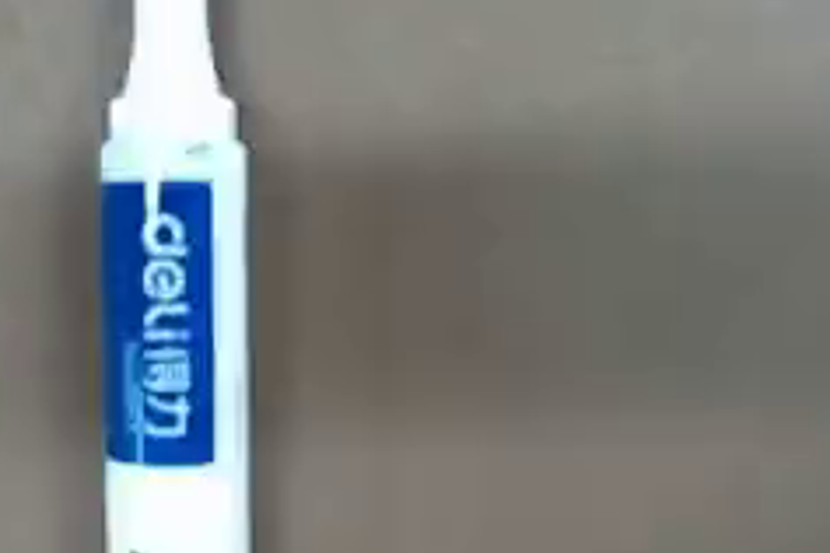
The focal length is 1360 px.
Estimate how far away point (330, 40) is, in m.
0.14
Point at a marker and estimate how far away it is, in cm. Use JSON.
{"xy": [173, 162], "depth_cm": 12.8}
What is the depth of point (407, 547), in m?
0.15
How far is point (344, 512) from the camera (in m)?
0.15
